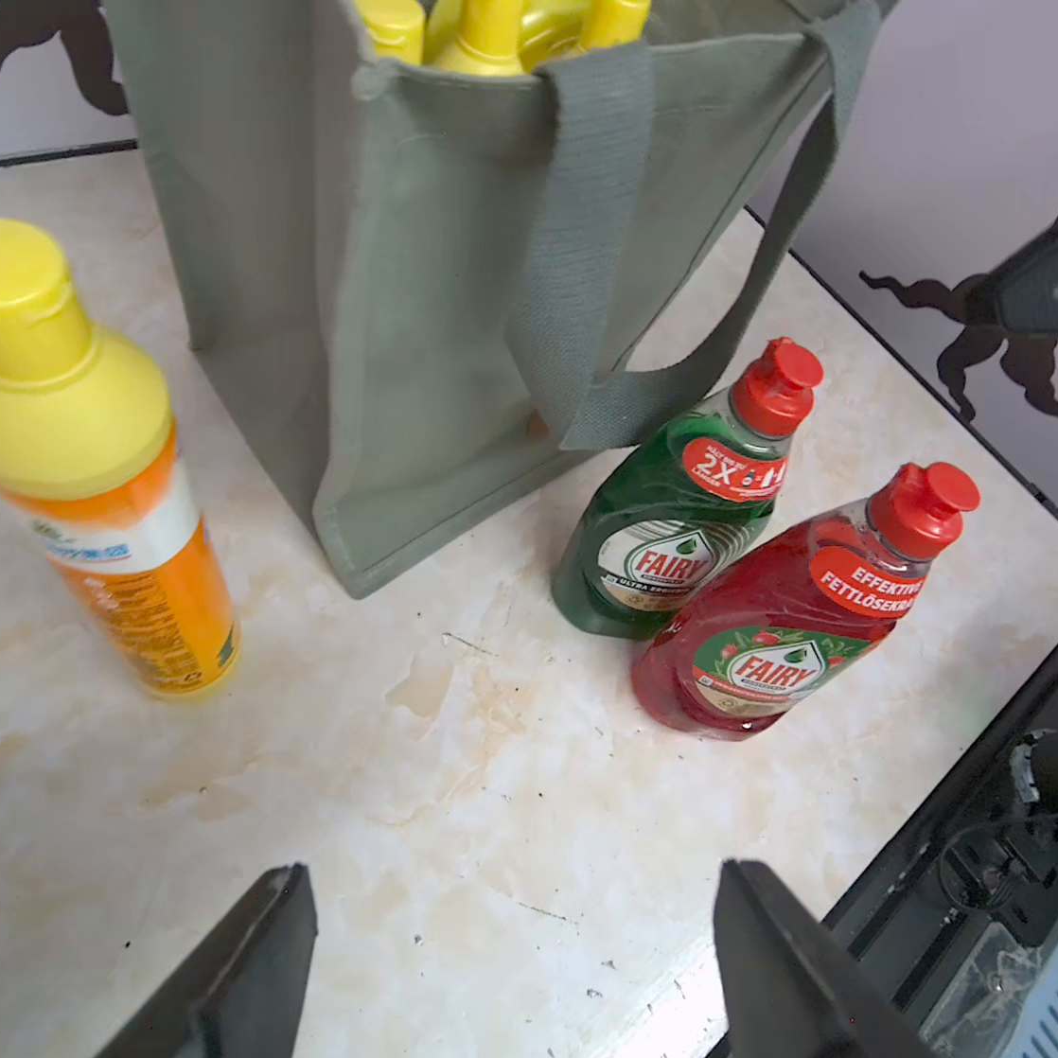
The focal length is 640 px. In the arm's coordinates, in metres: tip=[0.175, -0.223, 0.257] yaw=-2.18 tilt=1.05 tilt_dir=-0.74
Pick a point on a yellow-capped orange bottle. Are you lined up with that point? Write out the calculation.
Yellow-capped orange bottle: pixel (68, 404)
Going straight down, the gripper lands at: (395, 955)
Gap right in the image: about -0.107 m
Gap up in the image: about 0.108 m
Image right, in the arm's axes = (cos(yaw), sin(yaw)) = (cos(-2.18), sin(-2.18)) = (-0.572, -0.820)
Image up, in the arm's axes = (-sin(yaw), cos(yaw)) = (0.820, -0.572)
Move = gap right * image right + gap up * image up = -0.107 * (-0.572, -0.820) + 0.108 * (0.820, -0.572) = (0.150, 0.026) m
Target = tip + move = (0.175, -0.223) + (0.150, 0.026) = (0.325, -0.197) m
Length of the move = sqrt(0.150^2 + 0.026^2) = 0.152 m
Lined up (within 0.02 m)? 0.152 >= 0.02, so no
